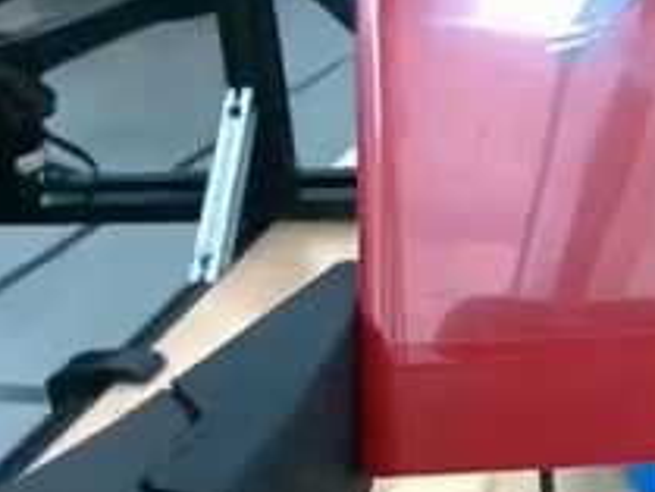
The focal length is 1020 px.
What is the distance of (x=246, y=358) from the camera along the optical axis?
8.4 cm

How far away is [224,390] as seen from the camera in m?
0.08

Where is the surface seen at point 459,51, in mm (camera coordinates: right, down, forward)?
(13, -18, 94)

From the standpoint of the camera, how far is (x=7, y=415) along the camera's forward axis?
2351mm

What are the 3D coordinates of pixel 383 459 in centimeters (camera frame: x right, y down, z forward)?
(0.5, 1.8, 8.9)

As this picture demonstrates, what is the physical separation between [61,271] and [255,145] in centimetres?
241.8

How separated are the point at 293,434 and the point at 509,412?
2.2 centimetres

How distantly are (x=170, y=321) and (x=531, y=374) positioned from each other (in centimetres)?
58.8

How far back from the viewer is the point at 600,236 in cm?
8.8

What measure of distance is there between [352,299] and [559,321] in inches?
0.76

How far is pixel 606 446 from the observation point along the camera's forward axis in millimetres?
85

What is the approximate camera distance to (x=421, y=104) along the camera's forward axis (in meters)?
0.09

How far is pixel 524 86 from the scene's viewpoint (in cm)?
9.2

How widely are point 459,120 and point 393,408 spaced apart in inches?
1.04

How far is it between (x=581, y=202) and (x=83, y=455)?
0.150 ft

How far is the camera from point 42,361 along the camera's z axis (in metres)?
2.55

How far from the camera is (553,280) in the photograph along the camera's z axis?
0.09 m

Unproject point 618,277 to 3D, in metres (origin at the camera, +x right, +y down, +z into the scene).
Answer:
(0.026, 0.003, 0.087)
